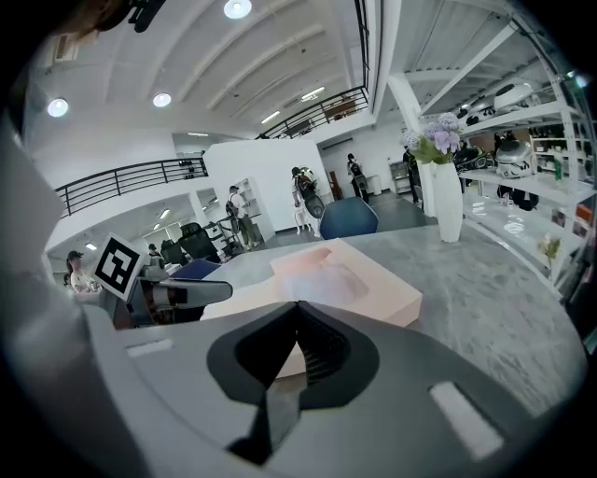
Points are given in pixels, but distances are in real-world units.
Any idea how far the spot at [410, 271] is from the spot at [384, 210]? 332.5 cm
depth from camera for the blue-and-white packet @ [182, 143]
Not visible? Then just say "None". None
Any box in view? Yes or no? yes
